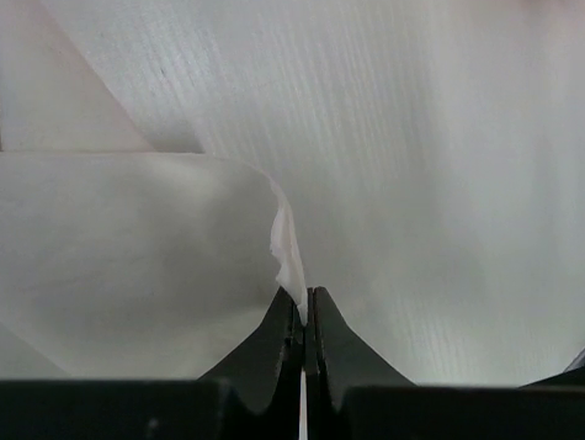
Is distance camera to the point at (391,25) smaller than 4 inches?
No
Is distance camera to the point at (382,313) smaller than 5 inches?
No
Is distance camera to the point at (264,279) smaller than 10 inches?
Yes
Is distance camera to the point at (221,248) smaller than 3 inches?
No
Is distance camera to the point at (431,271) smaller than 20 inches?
Yes
